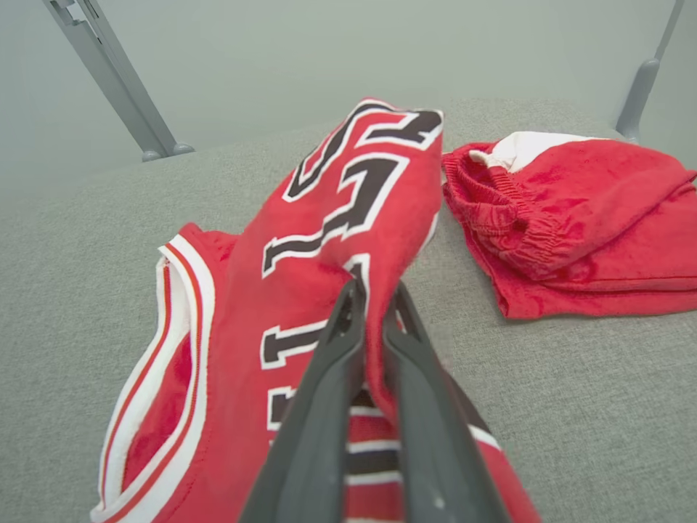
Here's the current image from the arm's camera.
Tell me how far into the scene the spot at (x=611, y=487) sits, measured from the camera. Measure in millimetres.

162 mm

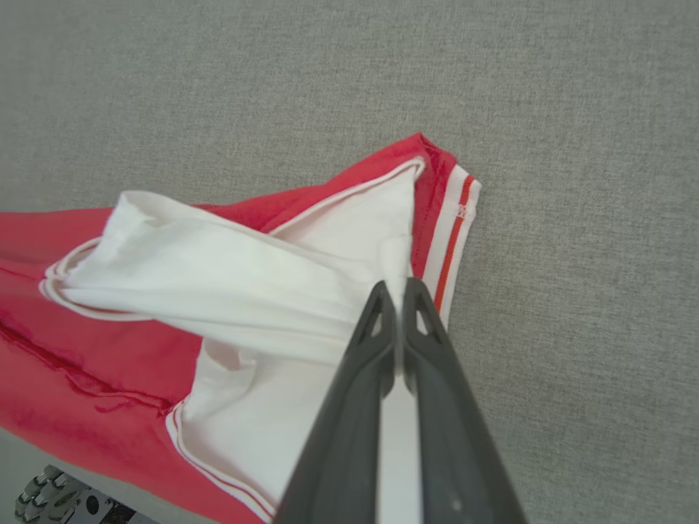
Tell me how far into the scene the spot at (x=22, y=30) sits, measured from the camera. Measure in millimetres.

334 mm

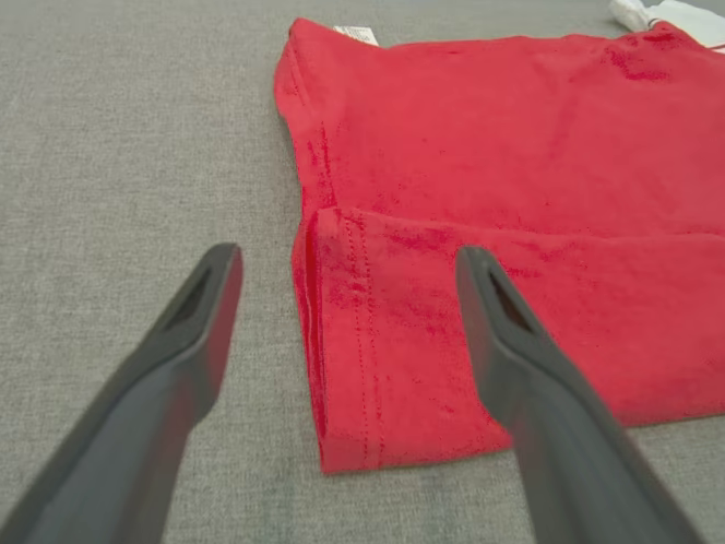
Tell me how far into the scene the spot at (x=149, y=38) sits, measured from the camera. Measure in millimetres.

322 mm

